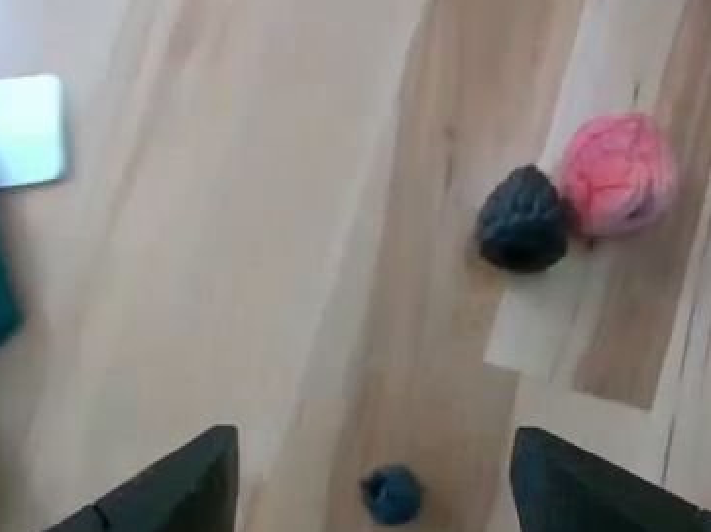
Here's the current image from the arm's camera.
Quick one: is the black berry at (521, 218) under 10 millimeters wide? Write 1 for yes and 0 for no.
0

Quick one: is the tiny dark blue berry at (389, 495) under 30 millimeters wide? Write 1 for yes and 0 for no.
1

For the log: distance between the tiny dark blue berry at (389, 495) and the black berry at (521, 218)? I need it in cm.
approx. 7.6 centimeters

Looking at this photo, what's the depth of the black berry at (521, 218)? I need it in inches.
approx. 6.1 inches

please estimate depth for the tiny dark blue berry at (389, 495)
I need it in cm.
approx. 15.9 centimeters

